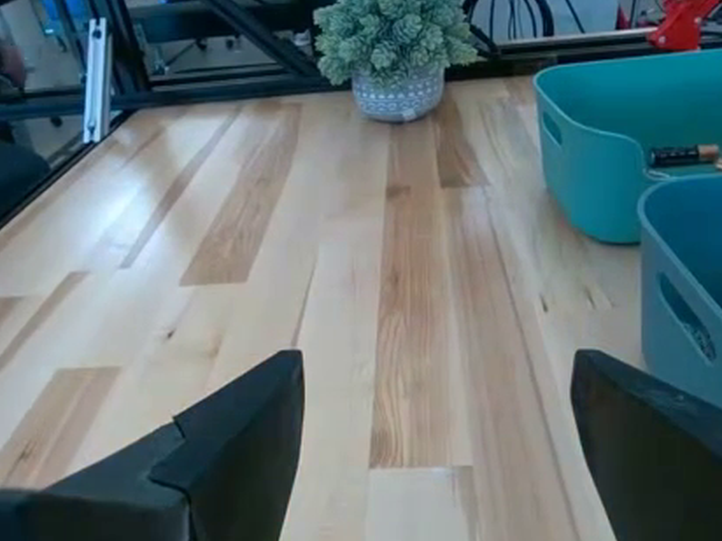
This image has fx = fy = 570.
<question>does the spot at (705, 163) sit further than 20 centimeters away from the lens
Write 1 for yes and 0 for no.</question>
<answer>1</answer>
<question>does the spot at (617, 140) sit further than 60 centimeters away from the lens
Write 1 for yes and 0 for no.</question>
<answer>0</answer>
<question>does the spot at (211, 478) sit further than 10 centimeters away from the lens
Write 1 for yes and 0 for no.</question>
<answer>0</answer>
